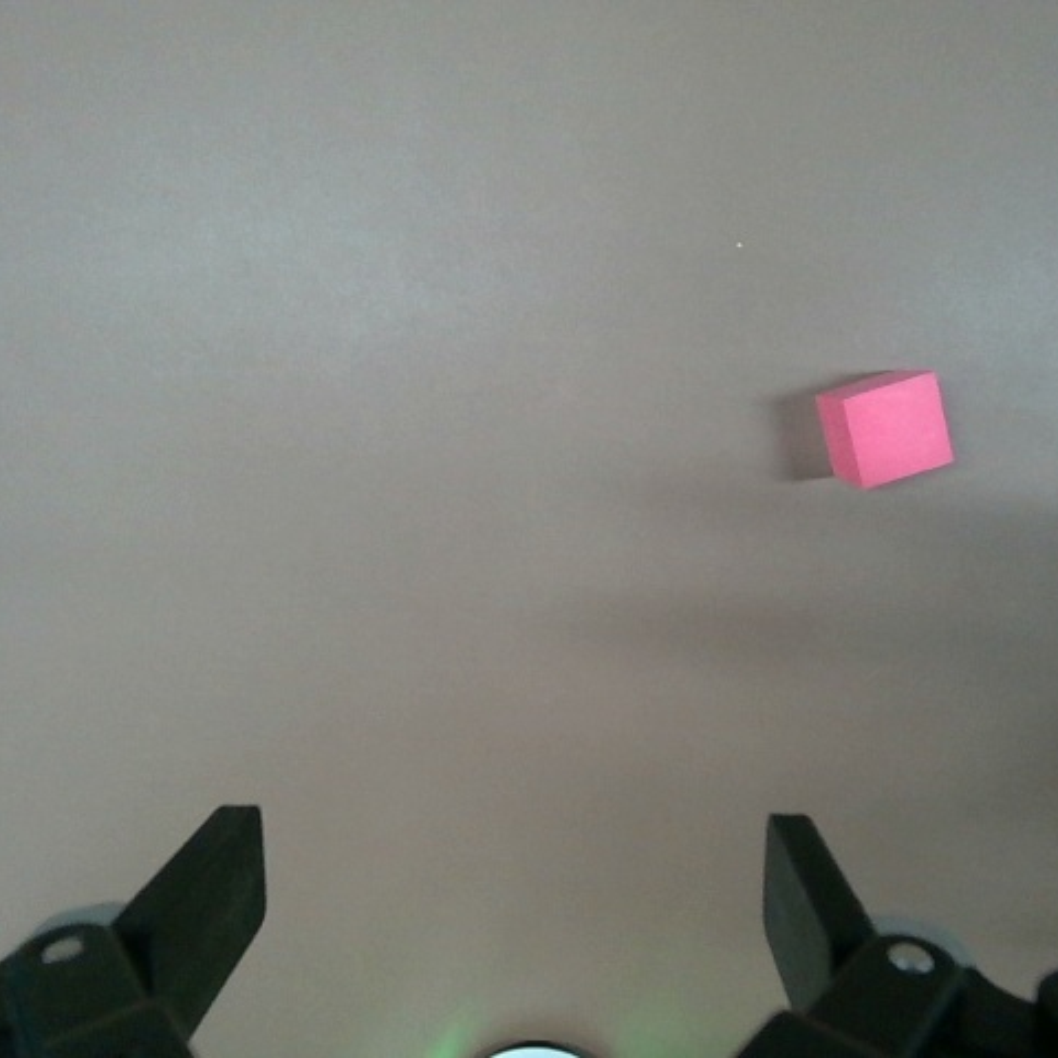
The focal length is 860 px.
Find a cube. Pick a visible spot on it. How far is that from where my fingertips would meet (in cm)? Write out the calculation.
Where the fingertips would meet: pixel (515, 861), depth ≈ 16.4 cm
Cube: pixel (882, 424), depth ≈ 53.1 cm
Forward = object depth - fingertip depth = 53.1 - 16.4 = 36.7 cm
Right of the fingertips ≈ 20.6 cm
Down from the fingertips ≈ -13.3 cm
Straight-line distance = sqrt(forward^2 + right^2 + down^2) = sqrt(36.7^2 + 20.6^2 + (-13.3)^2) = 44.1 cm
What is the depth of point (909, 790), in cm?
64.5
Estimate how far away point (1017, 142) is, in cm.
55.1
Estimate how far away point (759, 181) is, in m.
0.56
